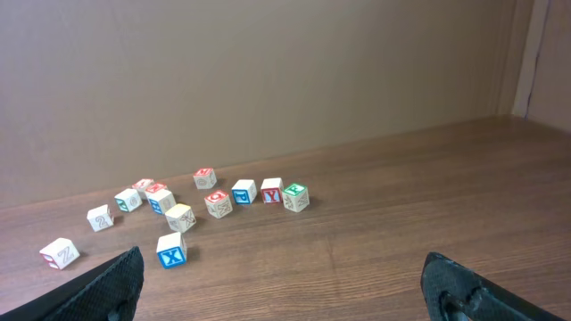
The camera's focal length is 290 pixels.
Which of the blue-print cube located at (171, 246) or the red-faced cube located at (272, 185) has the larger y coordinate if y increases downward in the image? the blue-print cube
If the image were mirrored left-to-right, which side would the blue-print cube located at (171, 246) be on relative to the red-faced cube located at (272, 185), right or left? right
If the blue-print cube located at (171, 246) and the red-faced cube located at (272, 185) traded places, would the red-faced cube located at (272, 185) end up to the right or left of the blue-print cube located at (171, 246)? left
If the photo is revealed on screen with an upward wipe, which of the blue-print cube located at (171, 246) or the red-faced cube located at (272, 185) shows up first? the blue-print cube
